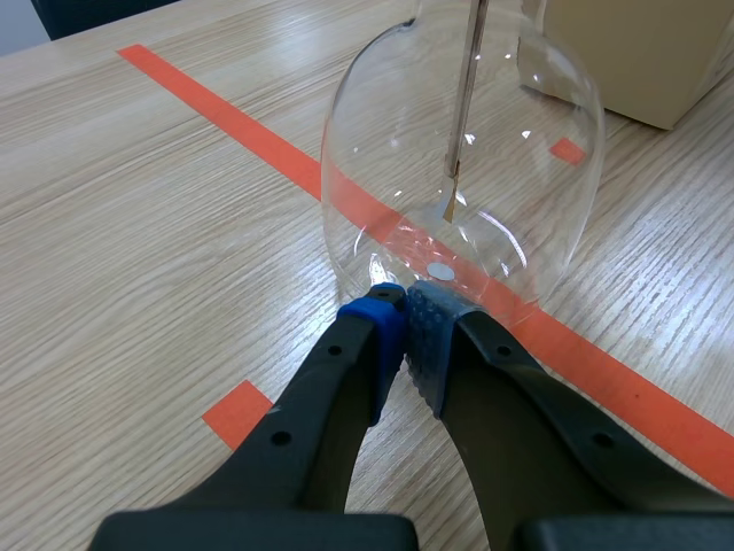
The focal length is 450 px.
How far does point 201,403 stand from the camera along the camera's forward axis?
0.524 ft

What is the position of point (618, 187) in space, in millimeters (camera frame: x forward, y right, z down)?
(225, 125, -49)

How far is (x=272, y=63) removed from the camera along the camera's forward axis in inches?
12.79

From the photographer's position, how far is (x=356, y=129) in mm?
138

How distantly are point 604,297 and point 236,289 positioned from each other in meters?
0.152

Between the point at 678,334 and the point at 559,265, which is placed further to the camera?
the point at 559,265

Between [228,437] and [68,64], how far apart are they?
1.118 ft

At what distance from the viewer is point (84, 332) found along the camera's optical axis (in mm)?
181

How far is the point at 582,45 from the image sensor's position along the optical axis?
25.7cm

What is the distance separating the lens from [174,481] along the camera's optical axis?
14.3 cm

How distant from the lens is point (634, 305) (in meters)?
0.179

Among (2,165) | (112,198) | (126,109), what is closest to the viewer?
(112,198)

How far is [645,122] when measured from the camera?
25.6 centimetres

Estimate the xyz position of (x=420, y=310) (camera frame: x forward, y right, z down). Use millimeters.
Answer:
(115, 13, 6)

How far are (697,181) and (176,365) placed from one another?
0.259 meters

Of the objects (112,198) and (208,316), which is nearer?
(208,316)

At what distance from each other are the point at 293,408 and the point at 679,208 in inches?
8.69
